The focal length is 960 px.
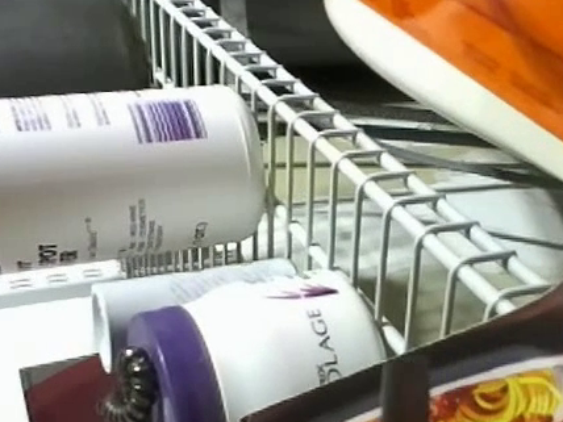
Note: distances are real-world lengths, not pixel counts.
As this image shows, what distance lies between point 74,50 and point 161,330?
0.348m

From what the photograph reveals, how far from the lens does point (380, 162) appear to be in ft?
1.367

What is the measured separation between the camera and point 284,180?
501 millimetres

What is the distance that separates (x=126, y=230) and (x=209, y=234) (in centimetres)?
4.2

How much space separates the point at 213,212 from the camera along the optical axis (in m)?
0.492

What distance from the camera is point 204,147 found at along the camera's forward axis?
48.3 centimetres

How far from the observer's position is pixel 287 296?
1.277 ft

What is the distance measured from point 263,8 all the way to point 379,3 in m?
0.948

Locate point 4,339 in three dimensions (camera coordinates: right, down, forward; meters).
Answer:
(-0.239, 0.114, 0.880)

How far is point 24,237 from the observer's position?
466mm

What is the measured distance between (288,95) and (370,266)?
11.8cm

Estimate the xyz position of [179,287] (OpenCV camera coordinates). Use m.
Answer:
(-0.046, 0.035, 0.451)

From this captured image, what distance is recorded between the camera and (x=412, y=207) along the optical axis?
0.384 metres

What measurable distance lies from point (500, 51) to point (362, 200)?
94mm

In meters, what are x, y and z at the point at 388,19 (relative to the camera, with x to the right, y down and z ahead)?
(0.046, -0.080, 0.411)

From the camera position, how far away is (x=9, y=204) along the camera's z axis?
0.459 metres

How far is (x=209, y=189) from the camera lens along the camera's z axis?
0.486 metres
